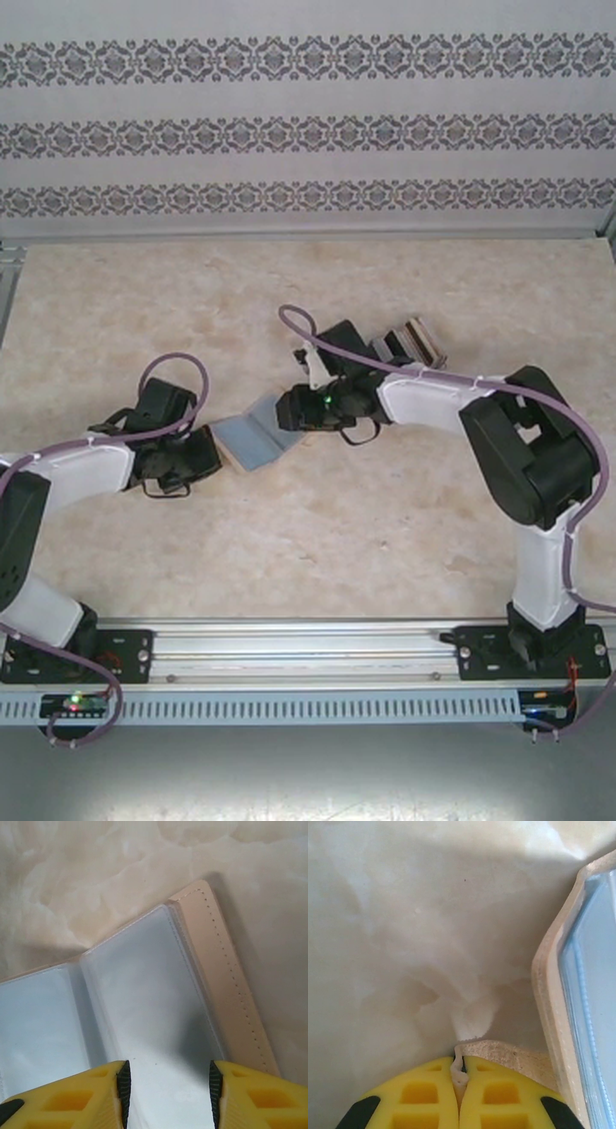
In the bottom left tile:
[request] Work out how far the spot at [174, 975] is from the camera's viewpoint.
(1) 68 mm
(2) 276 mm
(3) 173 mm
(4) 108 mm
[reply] 4
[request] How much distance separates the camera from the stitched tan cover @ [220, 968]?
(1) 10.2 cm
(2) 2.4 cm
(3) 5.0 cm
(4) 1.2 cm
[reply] 1
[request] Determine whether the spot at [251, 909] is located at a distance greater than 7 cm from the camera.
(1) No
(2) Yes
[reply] 2
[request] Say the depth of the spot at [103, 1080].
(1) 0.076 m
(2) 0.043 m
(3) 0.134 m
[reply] 1
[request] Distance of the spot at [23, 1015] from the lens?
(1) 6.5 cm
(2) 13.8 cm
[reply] 2
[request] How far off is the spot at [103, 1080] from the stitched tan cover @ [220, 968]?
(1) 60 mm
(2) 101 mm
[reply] 1
